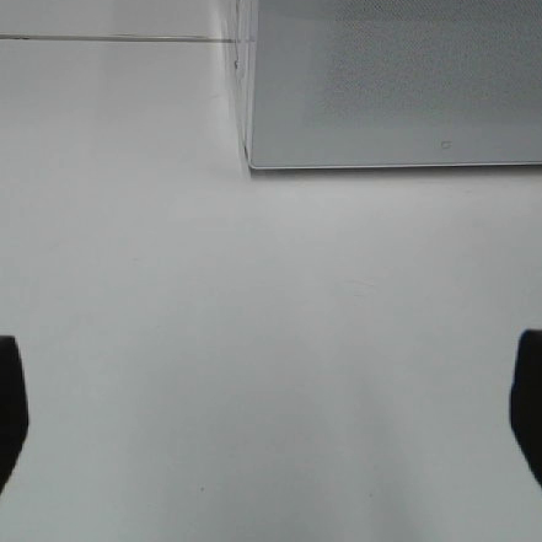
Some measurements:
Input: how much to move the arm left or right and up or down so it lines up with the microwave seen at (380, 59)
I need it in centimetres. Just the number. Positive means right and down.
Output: 9, -2
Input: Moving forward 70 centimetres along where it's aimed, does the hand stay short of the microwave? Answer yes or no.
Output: no
